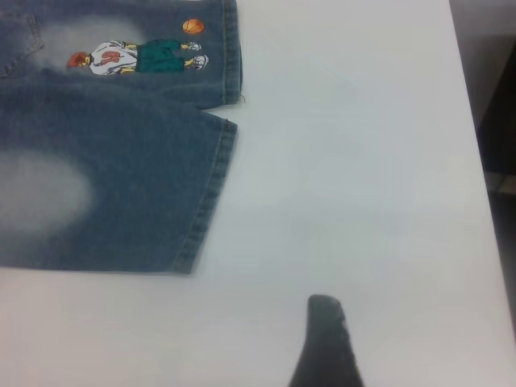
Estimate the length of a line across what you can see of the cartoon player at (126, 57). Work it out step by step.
Actual span ≈ 16.3 cm
Edge pixels: (70, 58), (205, 56)
Apparent span = sqrt((205 - 70)^2 + (58 - 56)^2) = 135 px
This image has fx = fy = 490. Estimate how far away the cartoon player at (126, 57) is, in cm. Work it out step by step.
Distance from the camera = focal length * actual span / apparent span = 490 * 16.3 / 135 = 59.2 cm
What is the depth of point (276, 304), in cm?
42.3
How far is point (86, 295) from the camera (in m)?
0.432
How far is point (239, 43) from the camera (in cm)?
59.7
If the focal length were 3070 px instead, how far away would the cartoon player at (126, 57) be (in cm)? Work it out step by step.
Distance from the camera = focal length * actual span / apparent span = 3070 * 16.3 / 135 = 370.7 cm
